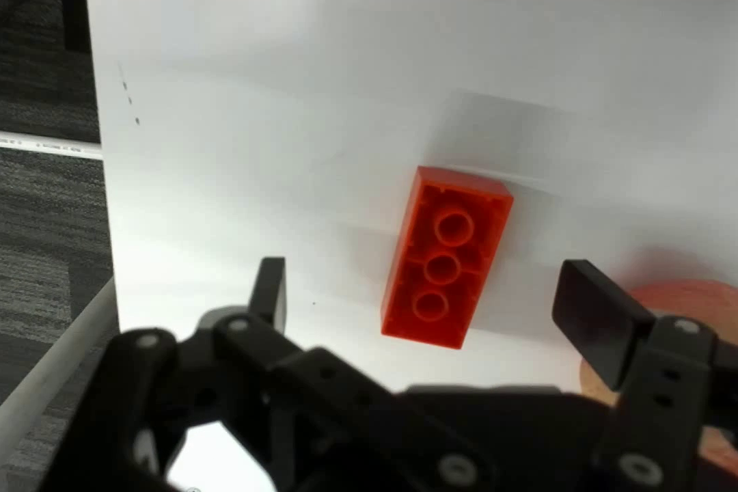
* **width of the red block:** 0.034 metres
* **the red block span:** 0.066 metres
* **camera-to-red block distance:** 0.176 metres
